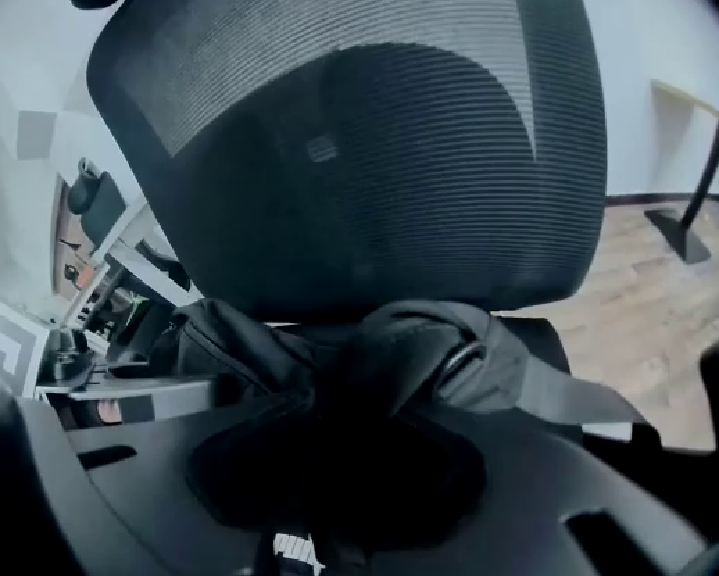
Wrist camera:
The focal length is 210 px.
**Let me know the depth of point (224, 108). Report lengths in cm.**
12.3 cm

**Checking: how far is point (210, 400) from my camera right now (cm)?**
11.9 cm

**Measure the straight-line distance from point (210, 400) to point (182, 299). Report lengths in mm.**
726 mm

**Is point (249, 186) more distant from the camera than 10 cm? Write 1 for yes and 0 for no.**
1

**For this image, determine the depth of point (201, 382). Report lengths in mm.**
118 mm

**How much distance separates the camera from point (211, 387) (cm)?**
12.4 cm

